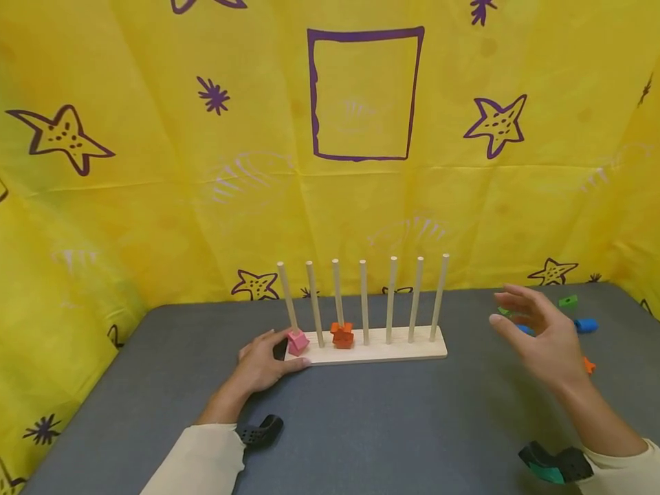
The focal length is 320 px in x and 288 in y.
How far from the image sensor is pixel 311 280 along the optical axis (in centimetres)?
46.4

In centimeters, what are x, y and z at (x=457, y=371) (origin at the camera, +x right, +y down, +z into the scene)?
(21.5, 23.5, 52.1)

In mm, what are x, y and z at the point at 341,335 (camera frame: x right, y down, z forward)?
(20, 163, 535)

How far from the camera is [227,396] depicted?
0.447 metres

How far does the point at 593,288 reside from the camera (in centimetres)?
64.4

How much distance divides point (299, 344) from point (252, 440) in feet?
0.520

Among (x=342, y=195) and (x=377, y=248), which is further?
(x=377, y=248)

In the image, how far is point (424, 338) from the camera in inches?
21.99

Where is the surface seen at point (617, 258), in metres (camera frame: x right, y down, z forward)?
(0.616, 0.027, 0.610)

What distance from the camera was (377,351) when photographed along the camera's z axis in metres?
0.547

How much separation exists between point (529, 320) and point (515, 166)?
0.939 feet

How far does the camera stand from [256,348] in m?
0.517

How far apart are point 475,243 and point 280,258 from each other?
1.256ft

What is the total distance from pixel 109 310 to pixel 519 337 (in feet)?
2.309

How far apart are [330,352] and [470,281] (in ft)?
1.100

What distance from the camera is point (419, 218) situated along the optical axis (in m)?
0.572

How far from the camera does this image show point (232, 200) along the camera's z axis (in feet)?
1.832

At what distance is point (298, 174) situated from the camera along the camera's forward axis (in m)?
0.523

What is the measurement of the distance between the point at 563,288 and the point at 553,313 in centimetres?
43.1

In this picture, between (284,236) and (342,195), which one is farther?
(284,236)

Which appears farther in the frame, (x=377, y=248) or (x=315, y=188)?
(x=377, y=248)
